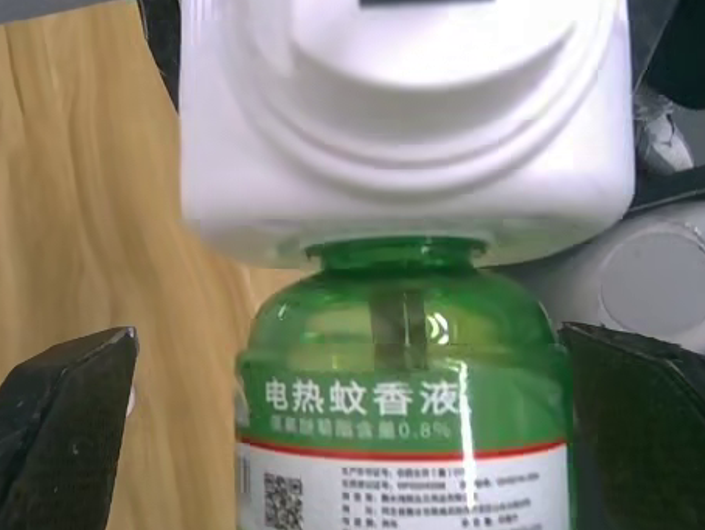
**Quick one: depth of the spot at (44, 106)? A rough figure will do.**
about 0.37 m

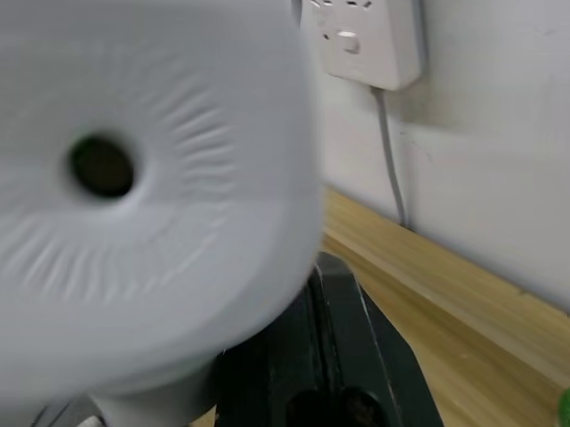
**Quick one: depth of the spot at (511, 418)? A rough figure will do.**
about 0.27 m

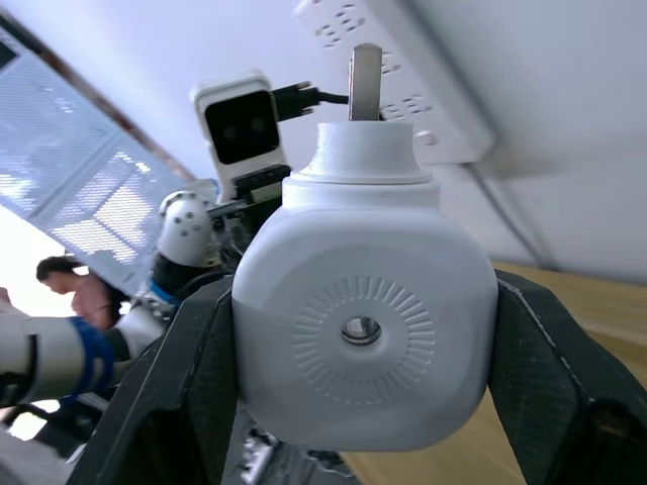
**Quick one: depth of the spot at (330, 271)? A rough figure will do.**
about 0.08 m

